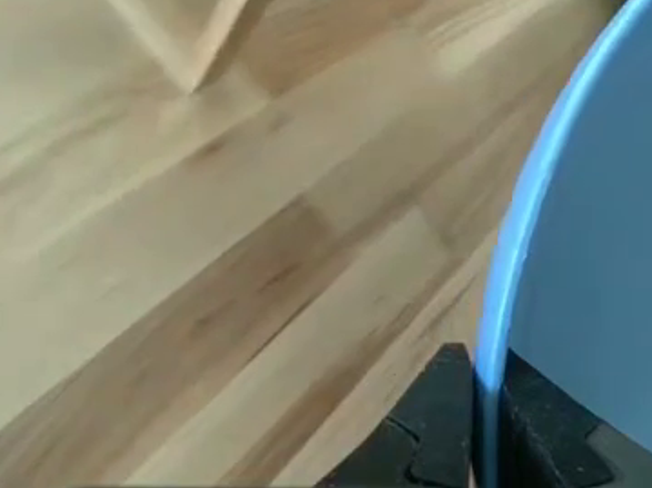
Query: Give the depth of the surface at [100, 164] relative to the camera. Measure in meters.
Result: 0.267 metres
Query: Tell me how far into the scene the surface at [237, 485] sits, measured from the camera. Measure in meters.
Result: 0.252 metres
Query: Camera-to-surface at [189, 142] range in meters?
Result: 0.286 metres
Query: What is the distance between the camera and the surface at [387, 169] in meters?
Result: 0.331 metres
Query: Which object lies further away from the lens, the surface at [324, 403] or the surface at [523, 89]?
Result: the surface at [523, 89]
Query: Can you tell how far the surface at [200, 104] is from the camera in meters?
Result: 0.293 metres
